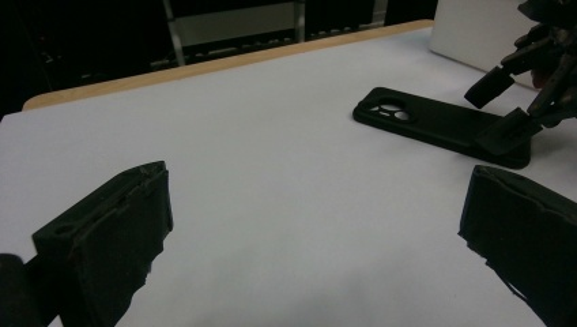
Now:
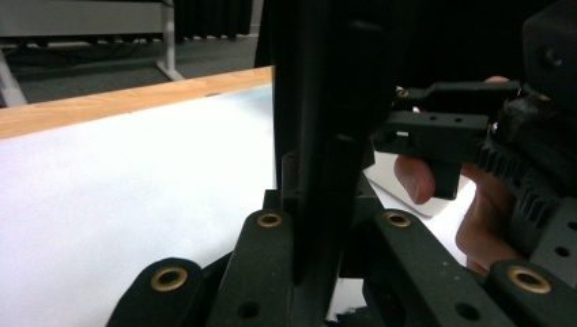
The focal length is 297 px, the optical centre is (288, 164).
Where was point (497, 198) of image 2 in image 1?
out of view
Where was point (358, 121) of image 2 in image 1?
moved
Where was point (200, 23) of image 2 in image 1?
[325, 20]
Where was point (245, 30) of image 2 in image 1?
[368, 20]
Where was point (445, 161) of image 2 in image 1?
moved
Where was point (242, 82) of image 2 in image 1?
[388, 33]
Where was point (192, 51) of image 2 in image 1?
hidden
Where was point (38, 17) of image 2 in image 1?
[206, 27]
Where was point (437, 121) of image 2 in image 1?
out of view
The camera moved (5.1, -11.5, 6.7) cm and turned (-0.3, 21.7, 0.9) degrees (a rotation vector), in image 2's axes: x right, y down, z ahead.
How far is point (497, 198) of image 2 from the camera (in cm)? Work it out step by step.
In image 1: out of view, so can't triangulate
Estimated depth: about 14.7 cm
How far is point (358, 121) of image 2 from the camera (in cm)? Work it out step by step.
In image 1: it moved, so can't triangulate
Estimated depth: about 5.8 cm
